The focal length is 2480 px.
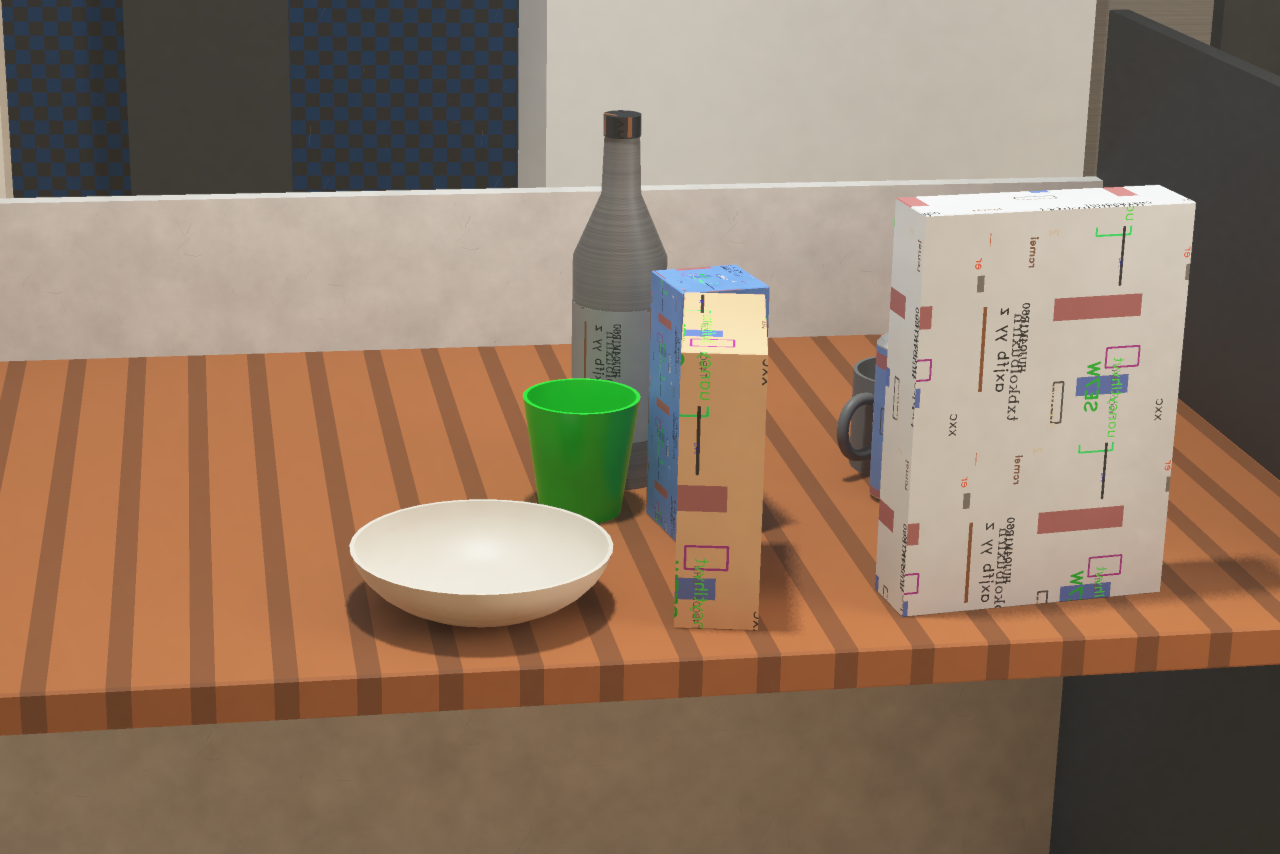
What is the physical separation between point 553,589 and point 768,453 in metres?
0.45

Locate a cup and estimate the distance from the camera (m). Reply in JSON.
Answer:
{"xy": [581, 443], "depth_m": 1.899}

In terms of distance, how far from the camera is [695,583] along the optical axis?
5.668 ft

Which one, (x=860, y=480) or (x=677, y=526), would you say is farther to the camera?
(x=860, y=480)

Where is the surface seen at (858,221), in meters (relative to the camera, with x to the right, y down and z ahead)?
(0.213, -0.200, 2.409)

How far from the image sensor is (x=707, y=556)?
172.1 centimetres

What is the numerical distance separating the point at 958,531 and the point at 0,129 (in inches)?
84.88

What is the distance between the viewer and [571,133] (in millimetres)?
3860

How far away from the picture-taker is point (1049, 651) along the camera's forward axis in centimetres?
173.7

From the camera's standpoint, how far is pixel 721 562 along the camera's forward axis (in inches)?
67.79

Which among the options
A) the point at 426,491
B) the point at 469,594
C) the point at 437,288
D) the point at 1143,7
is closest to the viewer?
the point at 469,594

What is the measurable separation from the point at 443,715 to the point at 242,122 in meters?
2.05

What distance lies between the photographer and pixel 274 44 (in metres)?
4.28

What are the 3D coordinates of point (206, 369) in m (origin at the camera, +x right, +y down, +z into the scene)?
(-0.402, -0.053, 2.296)

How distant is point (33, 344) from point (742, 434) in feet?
2.92

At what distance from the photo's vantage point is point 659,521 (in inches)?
75.93

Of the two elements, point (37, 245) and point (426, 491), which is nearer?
point (426, 491)

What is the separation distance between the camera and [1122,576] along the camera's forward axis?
5.927ft
